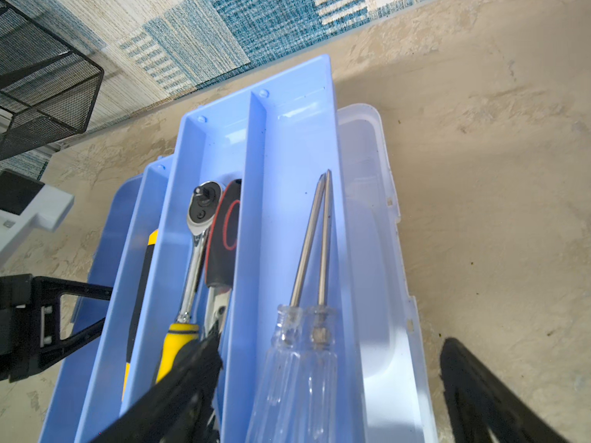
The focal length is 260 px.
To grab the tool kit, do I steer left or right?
Pretty sure it's left.

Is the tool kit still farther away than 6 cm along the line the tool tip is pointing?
yes

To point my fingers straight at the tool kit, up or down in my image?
Head up to aim at the tool kit.

